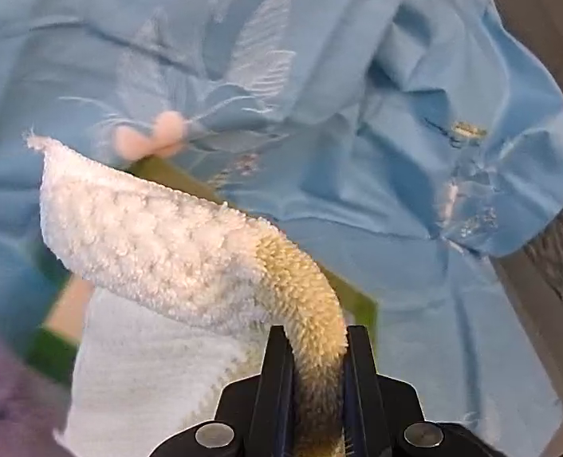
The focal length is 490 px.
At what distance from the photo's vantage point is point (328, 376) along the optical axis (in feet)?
0.36

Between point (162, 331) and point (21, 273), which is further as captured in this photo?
point (21, 273)

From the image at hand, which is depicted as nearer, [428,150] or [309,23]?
[309,23]

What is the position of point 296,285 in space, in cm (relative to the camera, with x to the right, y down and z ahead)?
(0.3, 1.3, 11.2)

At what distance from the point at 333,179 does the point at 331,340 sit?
0.52 m

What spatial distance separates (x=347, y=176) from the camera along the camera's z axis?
632mm

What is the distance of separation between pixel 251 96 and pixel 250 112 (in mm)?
14

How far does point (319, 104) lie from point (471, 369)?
45.8cm

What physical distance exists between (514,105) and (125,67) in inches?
23.82

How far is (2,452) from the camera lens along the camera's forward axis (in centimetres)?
23.5

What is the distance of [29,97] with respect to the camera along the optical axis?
0.31m

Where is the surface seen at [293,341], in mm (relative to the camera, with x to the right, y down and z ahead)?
(2, 26, 110)

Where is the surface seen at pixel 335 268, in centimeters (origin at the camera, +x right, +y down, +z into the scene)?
(6.8, 5.1, 62.0)

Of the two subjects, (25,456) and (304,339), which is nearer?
(304,339)

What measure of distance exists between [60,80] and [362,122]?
14.90 inches

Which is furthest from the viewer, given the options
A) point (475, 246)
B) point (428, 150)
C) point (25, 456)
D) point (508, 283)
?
point (508, 283)

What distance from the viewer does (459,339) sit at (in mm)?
700

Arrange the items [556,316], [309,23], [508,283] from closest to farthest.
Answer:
[309,23] < [508,283] < [556,316]

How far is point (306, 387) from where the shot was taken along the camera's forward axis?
0.356ft

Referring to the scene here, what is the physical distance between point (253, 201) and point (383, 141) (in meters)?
0.18

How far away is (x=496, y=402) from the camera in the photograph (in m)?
0.66

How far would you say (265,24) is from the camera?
37.6cm

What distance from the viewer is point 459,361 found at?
26.21 inches
